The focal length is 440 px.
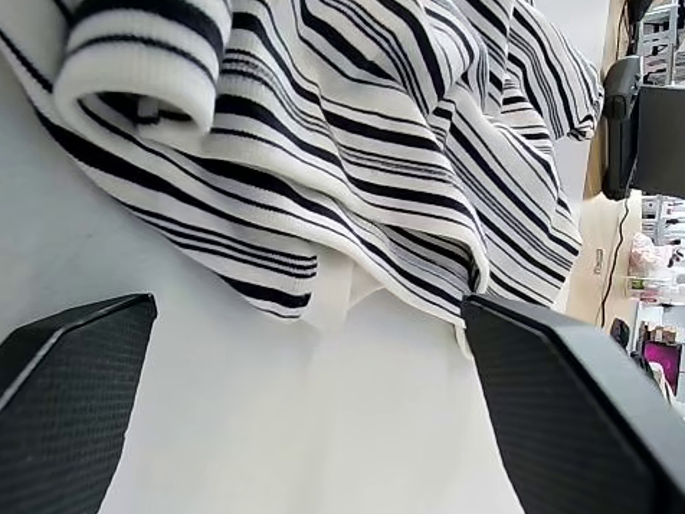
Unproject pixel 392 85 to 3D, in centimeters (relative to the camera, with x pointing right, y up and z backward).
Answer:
(1.5, 5.2, -13.9)

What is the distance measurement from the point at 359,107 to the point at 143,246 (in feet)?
0.247

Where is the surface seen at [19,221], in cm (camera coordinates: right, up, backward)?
(-6.3, 0.7, -8.2)

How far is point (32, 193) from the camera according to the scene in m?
0.084

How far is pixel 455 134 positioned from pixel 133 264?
0.138 metres

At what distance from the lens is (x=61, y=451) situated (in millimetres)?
63

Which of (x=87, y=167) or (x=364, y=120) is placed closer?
(x=87, y=167)

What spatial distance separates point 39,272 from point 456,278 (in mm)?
134

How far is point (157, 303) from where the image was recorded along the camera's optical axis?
10.2cm

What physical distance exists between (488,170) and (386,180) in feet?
0.270

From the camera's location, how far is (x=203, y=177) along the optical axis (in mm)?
97

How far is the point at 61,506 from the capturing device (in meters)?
0.063

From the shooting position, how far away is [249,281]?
0.111m

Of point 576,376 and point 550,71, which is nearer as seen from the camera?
point 576,376

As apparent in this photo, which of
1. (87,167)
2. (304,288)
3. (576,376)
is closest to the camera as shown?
(576,376)

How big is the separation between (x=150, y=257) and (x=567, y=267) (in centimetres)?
22.7

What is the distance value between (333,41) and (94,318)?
3.81 inches

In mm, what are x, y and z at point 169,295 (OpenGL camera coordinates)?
(-42, -10, -104)

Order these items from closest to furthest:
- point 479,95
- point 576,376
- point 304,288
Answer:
point 576,376 → point 304,288 → point 479,95

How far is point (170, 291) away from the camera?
0.104 metres

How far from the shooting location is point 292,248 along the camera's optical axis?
0.375ft

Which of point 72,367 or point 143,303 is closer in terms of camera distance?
point 72,367

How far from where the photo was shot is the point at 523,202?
0.729 feet
